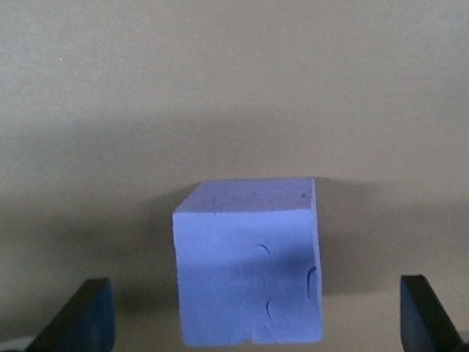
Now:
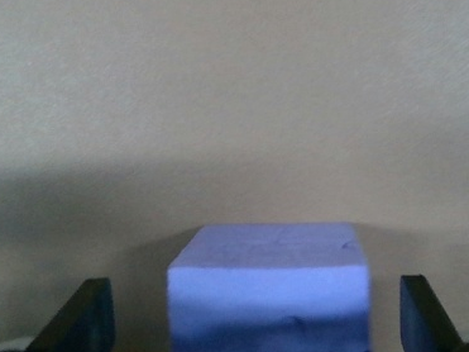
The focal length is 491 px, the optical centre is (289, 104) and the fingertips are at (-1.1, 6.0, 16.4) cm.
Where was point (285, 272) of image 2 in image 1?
[255, 214]
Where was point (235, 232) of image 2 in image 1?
[225, 186]
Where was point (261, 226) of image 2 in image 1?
[245, 181]
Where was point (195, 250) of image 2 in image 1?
[193, 200]
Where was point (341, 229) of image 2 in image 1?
[304, 182]
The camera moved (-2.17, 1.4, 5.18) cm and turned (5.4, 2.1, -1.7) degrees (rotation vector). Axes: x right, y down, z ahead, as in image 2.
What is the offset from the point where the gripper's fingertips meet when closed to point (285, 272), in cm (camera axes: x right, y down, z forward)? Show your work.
Same point in image 1: (255, 214)
Lens distortion: small
With the camera's turn undone = (255, 214) rotated by (-5.4, -2.1, 1.7) degrees = (232, 263)
Parallax in x = 232 - 285 = -53 px
Pixels from centre = 232 - 289 = -57 px
Depth = (focal length × move right - pixels from centre × move ahead) / parallax = (491 × (-2.17) - (-57) × 5.18) / (-53) = (-1065.47 - (-295.26)) / (-53) = -770.21 / (-53) = 14.5 cm
Right of the camera = (x - centre x) × depth / focal length = (285 - 289) × 14.5 / 491 = -0.1 cm
Down from the camera = (y - centre y) × depth / focal length = (272 - 104) × 14.5 / 491 = 5.0 cm
From the fingertips = (right, down, depth) - fingertips = (-0.1, 5.0, 14.5) - (-1.1, 6.0, 16.4) = (1.0, -1.0, -1.9) cm
Between the fingers? maybe
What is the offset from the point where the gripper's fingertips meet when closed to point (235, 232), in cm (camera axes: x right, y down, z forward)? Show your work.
Same point in image 1: (225, 186)
Lens distortion: small
With the camera's turn undone = (225, 186) rotated by (-5.4, -2.1, 1.7) degrees = (202, 233)
Parallax in x = 202 - 235 = -33 px
Pixels from centre = 202 - 289 = -87 px
Depth = (focal length × move right - pixels from centre × move ahead) / parallax = (491 × (-2.17) - (-87) × 5.18) / (-33) = (-1065.47 - (-450.66)) / (-33) = -614.81 / (-33) = 18.6 cm
Right of the camera = (x - centre x) × depth / focal length = (235 - 289) × 18.6 / 491 = -2.0 cm
Down from the camera = (y - centre y) × depth / focal length = (232 - 104) × 18.6 / 491 = 4.8 cm
From the fingertips = (right, down, depth) - fingertips = (-2.0, 4.8, 18.6) - (-1.1, 6.0, 16.4) = (-0.9, -1.2, 2.2) cm
Between the fingers? no
